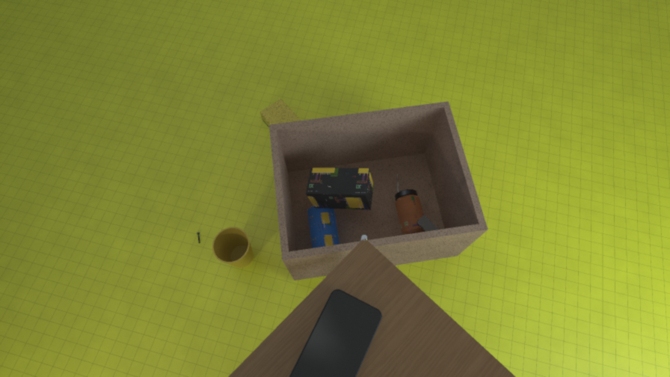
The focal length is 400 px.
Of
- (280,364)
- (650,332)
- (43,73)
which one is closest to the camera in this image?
(280,364)

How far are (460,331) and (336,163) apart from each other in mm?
614

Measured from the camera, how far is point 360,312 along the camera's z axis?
52.9 centimetres

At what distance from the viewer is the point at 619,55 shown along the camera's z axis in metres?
1.209

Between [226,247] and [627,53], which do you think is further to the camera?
[627,53]

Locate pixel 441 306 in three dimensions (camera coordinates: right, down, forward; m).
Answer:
(0.248, 0.274, 0.932)

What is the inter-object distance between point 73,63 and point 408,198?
1082mm

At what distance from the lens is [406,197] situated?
971 mm

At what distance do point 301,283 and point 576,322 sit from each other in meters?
0.636

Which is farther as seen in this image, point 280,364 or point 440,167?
point 440,167

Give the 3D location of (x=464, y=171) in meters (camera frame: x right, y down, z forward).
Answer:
(0.266, -0.035, 0.823)

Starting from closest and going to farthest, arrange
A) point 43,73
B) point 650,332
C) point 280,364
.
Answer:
point 280,364
point 650,332
point 43,73

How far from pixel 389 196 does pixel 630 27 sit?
96.7 cm

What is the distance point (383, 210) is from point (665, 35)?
106.4cm

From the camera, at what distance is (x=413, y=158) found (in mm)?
1078

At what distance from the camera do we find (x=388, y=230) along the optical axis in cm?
100.0

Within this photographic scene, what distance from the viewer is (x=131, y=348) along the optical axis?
90.3 centimetres

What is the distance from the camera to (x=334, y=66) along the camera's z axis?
3.952ft

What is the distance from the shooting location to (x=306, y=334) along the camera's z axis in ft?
1.729

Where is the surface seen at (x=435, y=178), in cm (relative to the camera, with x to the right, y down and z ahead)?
(25.5, -2.6, 101.7)

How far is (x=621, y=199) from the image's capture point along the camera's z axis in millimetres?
1030

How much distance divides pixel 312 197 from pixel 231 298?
1.018 ft
